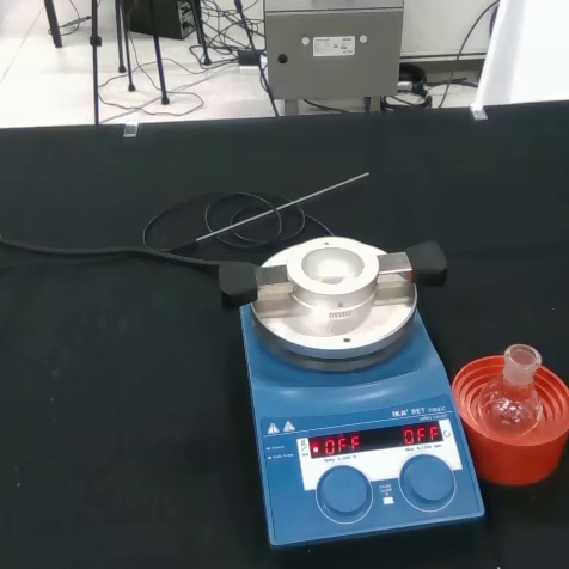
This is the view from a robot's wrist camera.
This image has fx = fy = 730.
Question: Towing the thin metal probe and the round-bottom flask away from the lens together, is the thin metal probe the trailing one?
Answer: no

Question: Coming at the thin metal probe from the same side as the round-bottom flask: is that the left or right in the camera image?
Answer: right

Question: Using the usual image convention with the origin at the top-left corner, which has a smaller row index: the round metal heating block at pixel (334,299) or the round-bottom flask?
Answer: the round metal heating block

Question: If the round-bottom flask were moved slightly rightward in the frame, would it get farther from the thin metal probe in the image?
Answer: yes

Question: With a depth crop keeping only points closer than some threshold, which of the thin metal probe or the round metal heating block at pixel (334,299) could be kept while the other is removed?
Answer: the round metal heating block

